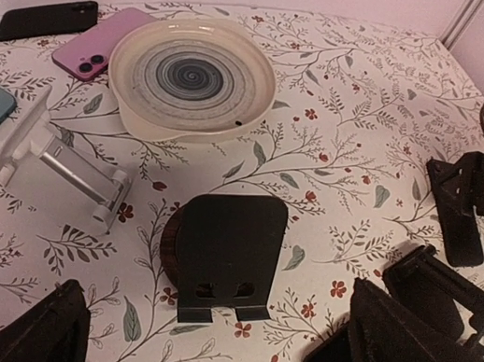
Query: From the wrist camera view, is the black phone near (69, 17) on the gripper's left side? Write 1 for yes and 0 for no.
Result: 1
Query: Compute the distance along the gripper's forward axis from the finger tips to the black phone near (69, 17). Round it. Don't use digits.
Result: thirty-six centimetres
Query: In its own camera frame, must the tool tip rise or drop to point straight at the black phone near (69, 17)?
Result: up
